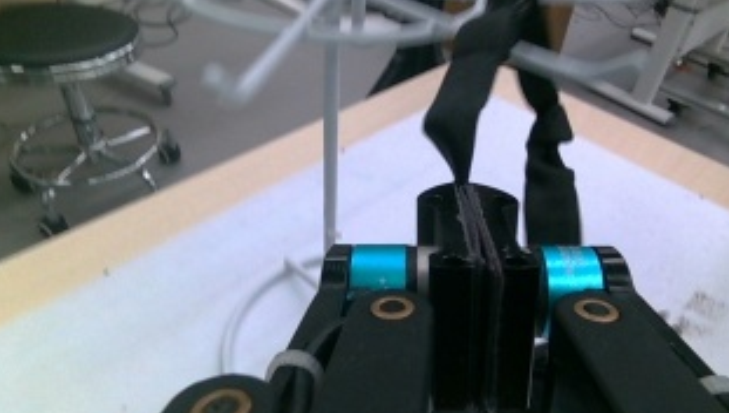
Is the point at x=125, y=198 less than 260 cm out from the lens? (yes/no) yes
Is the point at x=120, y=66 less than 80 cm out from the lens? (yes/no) no
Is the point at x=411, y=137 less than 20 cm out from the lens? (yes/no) no
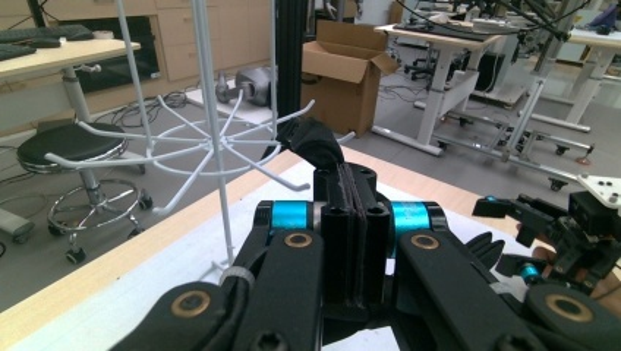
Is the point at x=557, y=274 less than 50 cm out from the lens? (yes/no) yes
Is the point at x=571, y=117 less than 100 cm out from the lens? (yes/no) no
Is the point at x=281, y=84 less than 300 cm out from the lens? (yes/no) yes
